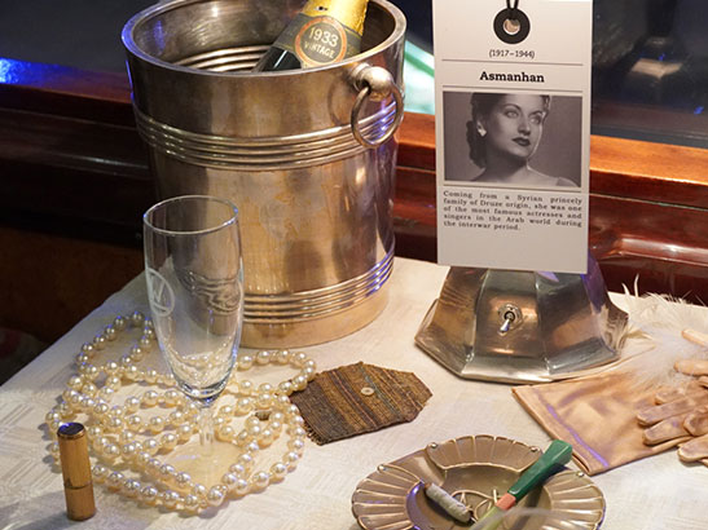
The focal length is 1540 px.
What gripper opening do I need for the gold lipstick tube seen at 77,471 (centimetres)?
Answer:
Approx. 2 cm
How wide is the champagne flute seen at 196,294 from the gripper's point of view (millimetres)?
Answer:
Approx. 67 mm
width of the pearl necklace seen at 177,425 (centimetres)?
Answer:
Approx. 20 cm
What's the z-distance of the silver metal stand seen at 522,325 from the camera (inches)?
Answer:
Approx. 49 in
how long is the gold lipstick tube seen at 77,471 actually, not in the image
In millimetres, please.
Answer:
Approx. 67 mm
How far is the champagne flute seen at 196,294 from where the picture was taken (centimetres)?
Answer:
Approx. 109 cm
